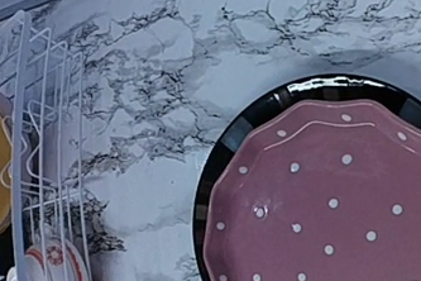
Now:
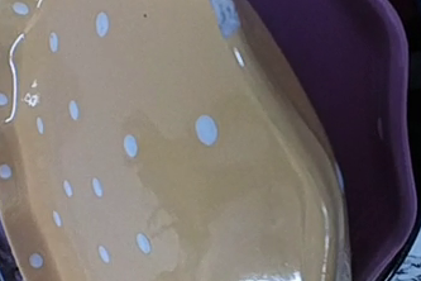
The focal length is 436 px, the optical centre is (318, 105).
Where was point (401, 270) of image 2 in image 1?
out of view
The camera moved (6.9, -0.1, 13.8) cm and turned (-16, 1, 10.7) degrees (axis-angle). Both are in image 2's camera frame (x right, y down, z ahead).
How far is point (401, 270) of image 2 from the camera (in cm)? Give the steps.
Same point in image 1: out of view, so can't triangulate
Depth by eye ≈ 16.3 cm
